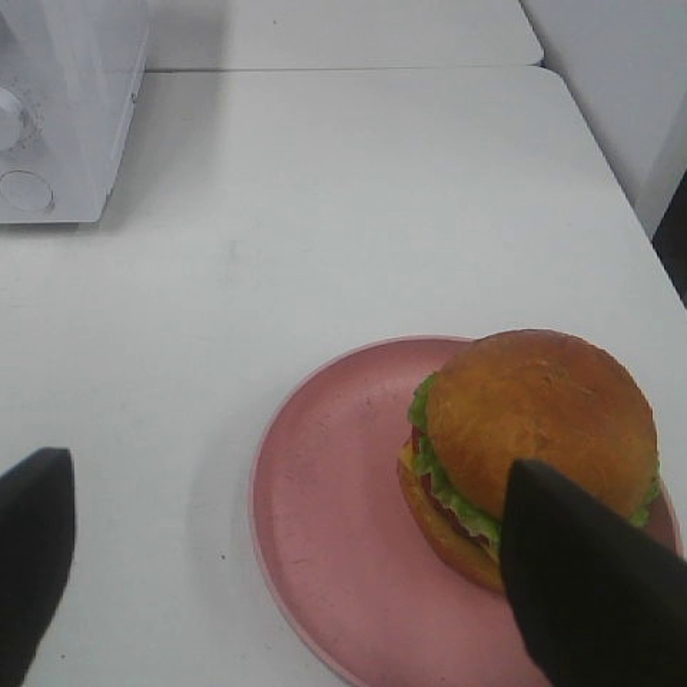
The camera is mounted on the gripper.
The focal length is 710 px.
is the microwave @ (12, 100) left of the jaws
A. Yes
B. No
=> A
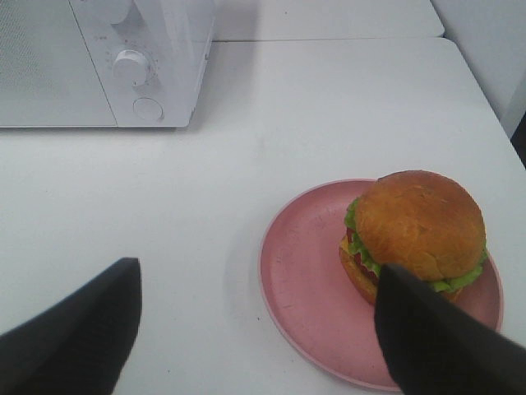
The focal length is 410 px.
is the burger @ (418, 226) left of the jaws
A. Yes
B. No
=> B
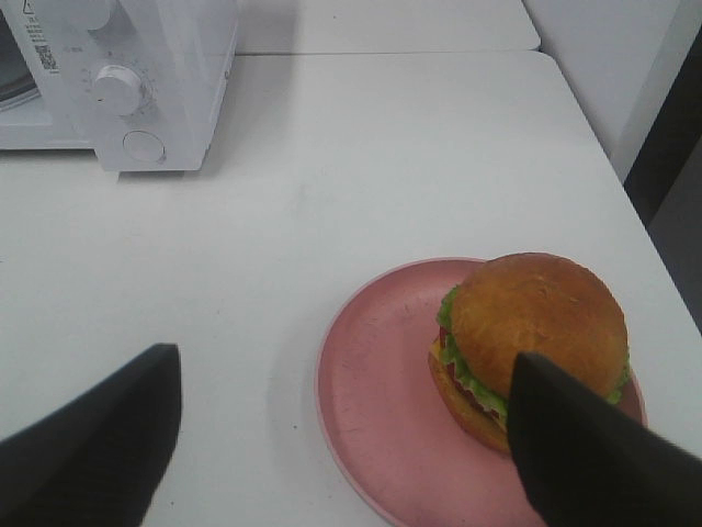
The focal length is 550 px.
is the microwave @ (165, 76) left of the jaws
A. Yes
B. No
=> A
